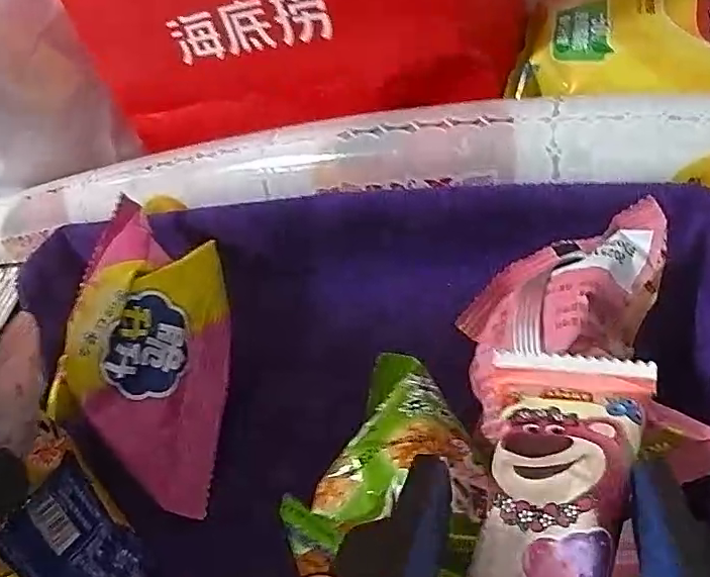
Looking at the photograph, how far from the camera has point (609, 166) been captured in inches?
8.12

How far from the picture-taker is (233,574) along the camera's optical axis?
0.20 m

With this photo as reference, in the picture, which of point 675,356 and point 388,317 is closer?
point 675,356

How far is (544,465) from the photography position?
0.349ft

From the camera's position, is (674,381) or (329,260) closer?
(674,381)

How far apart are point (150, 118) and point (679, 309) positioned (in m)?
0.30

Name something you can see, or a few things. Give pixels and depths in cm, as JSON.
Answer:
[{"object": "yellow crisp bag", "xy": [670, 32], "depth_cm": 24.7}, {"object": "blue wrapper", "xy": [68, 537], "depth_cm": 19.9}, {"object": "long pink bear-printed candy packet", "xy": [517, 568], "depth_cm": 9.3}]

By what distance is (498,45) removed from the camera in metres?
0.26

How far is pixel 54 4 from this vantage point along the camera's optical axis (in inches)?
13.82

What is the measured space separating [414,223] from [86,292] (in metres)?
0.13

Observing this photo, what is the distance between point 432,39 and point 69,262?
0.22m

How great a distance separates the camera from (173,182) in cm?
29.0

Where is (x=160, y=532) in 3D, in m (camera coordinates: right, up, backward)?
(-0.079, -0.088, -0.217)

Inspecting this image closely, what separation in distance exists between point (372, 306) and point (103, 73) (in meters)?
0.23

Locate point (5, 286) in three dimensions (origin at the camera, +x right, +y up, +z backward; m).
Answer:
(-0.255, 0.004, -0.395)

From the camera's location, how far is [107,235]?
0.26 metres

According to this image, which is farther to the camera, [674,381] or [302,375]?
[302,375]

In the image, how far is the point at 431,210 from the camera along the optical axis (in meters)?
0.23
